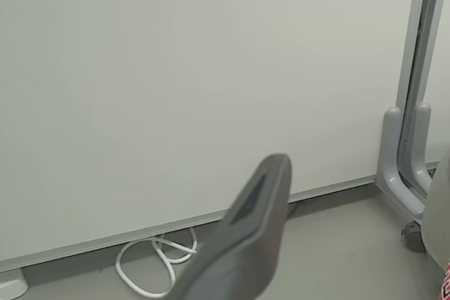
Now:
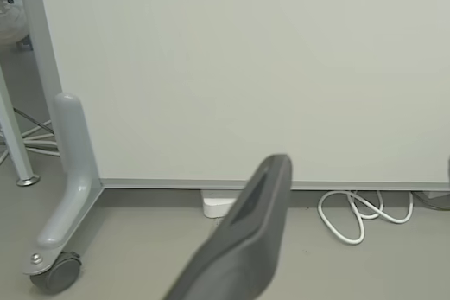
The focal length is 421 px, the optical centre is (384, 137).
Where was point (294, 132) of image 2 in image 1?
[55, 189]
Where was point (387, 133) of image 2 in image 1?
[176, 165]
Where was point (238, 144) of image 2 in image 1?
out of view
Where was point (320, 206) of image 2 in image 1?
[117, 263]
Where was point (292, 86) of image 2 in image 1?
[34, 135]
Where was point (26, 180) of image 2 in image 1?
out of view
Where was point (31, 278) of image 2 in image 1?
out of view
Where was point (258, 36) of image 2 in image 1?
out of view
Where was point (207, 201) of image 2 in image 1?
out of view
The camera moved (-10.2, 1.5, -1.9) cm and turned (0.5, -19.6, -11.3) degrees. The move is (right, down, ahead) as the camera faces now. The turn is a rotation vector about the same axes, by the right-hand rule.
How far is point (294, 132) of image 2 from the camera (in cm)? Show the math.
Match in image 1: (55, 189)
Lens distortion: too large to triangulate
Estimated depth ≈ 75.2 cm
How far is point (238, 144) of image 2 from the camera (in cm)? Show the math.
Match in image 1: out of view, so can't triangulate
Estimated depth ≈ 74.9 cm
